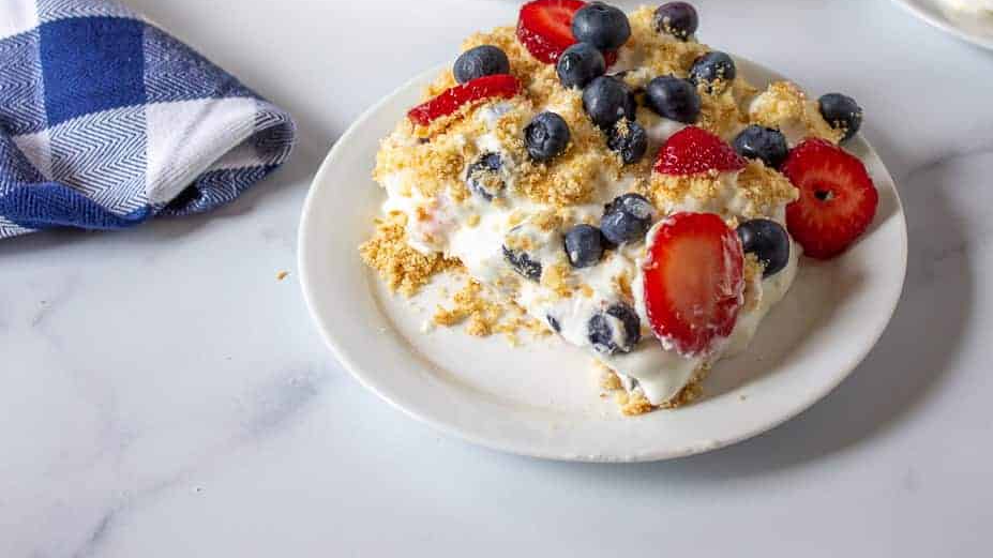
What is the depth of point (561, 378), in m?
0.435
